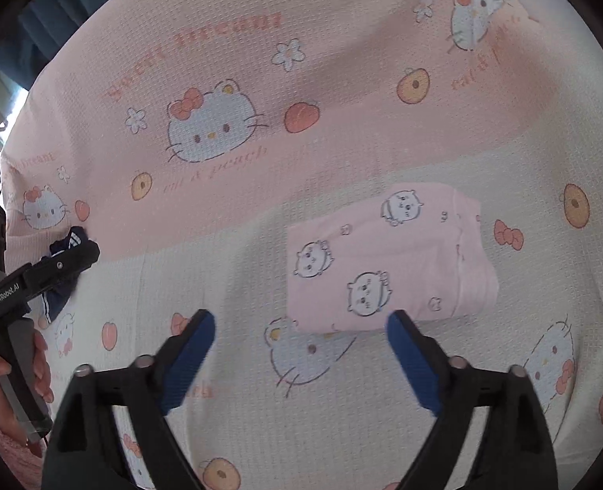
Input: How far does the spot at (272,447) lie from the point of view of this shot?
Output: The spot at (272,447) appears at a camera distance of 174 millimetres.
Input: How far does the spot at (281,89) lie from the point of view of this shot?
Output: The spot at (281,89) appears at a camera distance of 332 millimetres.
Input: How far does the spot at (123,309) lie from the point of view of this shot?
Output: The spot at (123,309) appears at a camera distance of 289 millimetres.
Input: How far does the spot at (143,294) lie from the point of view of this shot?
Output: The spot at (143,294) appears at a camera distance of 293 millimetres.
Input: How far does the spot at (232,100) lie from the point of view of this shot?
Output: The spot at (232,100) appears at a camera distance of 335 millimetres.
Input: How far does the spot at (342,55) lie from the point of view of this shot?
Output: The spot at (342,55) appears at a camera distance of 294 millimetres.
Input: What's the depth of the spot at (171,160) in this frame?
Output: The spot at (171,160) is at a depth of 387 millimetres.
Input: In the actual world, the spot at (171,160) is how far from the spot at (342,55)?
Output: The actual distance between the spot at (171,160) and the spot at (342,55) is close to 352 millimetres.
